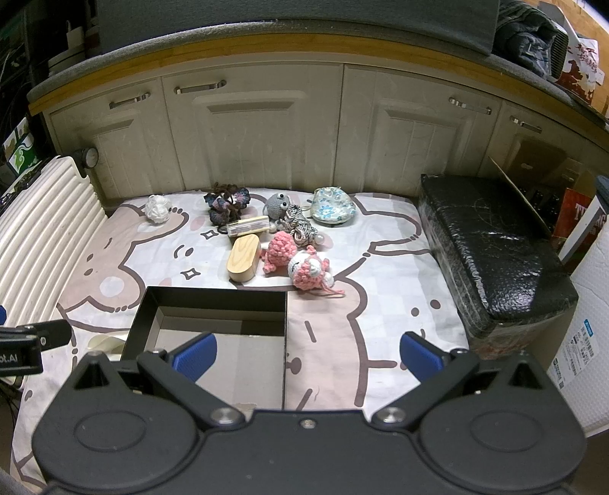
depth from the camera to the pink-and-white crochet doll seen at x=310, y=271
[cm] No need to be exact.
approx. 40 cm

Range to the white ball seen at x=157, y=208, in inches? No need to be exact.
approx. 20 in

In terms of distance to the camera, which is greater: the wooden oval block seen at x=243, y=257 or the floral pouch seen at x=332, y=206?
the floral pouch

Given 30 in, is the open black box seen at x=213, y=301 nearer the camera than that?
yes

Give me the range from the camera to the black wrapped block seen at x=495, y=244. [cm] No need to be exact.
approx. 41 cm

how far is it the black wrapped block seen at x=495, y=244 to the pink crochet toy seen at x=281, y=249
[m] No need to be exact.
approx. 0.36 m

